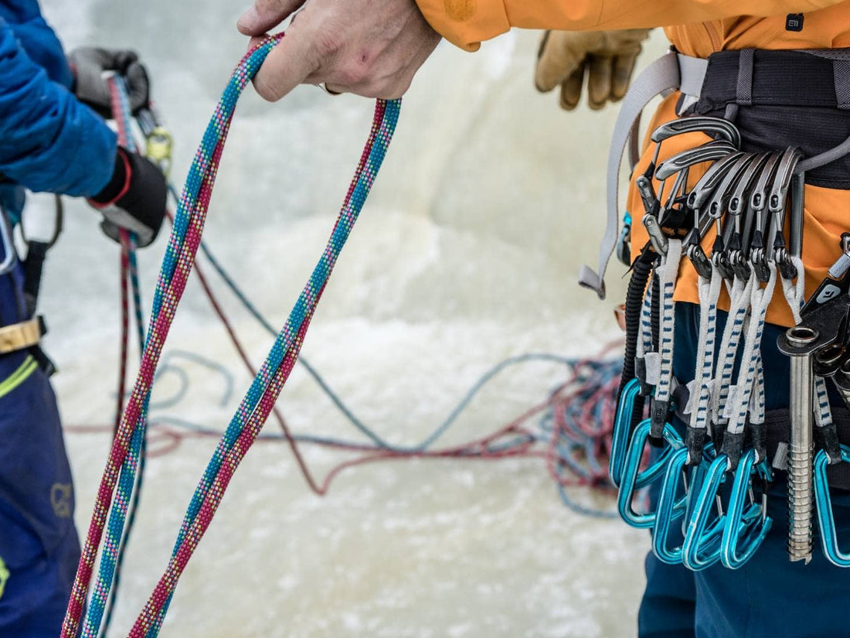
required jaw opening for the tan leather glove near (589, 59) = 0.12 metres.
proximity winner the tan leather glove near (589, 59) vs the teal carabiner near (829, 517) = The teal carabiner.
the black glove near (133, 199) width estimate = 0.11 metres.
